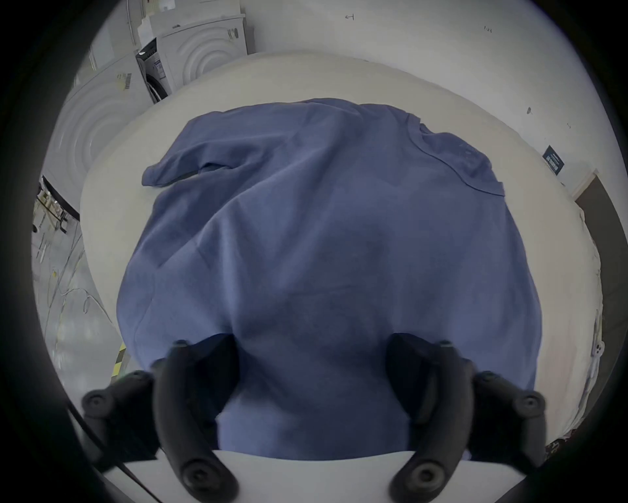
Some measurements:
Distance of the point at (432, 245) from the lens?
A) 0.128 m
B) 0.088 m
A)
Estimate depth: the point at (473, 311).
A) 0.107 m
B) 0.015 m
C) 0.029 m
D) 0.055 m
A)
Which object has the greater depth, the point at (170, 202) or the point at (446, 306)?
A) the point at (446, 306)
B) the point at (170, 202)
B)
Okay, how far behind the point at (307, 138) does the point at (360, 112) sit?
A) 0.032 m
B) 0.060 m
A)
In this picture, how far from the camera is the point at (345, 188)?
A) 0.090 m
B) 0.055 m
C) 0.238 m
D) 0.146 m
D)
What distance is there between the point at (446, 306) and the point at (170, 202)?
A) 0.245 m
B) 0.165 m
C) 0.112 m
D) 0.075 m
A)
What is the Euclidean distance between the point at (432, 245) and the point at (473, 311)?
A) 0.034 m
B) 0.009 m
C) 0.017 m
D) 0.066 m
D)
